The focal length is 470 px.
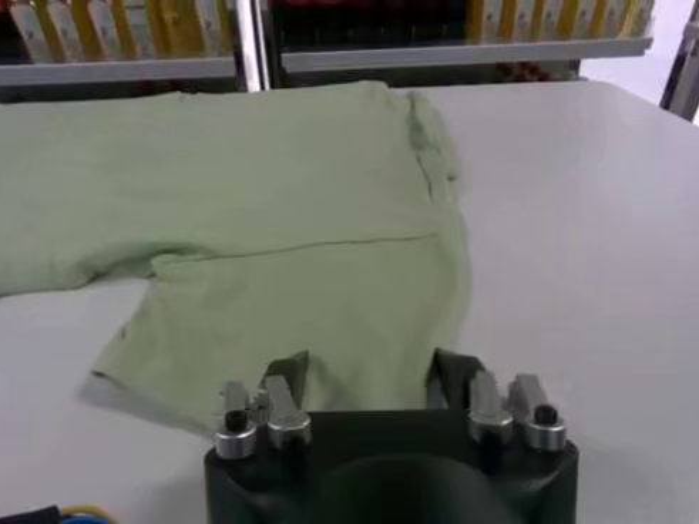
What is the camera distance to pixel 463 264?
0.906 feet

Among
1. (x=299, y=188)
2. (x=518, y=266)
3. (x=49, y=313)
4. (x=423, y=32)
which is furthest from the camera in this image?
(x=423, y=32)

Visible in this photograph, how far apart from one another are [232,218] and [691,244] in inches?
11.62

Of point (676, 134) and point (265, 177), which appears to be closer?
point (265, 177)

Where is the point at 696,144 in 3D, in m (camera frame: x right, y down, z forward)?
(0.306, -0.103, 0.404)

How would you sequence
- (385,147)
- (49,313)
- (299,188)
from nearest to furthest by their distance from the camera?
(49,313) < (299,188) < (385,147)

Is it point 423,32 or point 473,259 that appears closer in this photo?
point 473,259

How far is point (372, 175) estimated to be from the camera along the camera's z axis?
35.4 cm

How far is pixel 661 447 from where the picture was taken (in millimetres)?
188

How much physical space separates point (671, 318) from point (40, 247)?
1.177ft

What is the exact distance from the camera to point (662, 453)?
0.186m

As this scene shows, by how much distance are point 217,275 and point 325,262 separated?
61 mm

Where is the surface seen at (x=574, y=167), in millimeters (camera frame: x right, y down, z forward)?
(179, -75, 369)

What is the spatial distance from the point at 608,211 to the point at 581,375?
0.154 meters

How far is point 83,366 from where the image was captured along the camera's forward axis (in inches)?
8.62

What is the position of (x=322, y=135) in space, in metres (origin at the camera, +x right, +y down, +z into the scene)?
(-0.023, -0.108, 0.406)

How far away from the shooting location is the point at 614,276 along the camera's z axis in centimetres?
26.9

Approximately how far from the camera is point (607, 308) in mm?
249

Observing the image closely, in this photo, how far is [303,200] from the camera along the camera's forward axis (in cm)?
32.7

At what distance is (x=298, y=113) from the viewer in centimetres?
44.2

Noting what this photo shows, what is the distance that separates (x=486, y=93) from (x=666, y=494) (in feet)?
1.335

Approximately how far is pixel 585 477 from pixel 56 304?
263 mm

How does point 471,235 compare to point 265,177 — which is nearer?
point 471,235
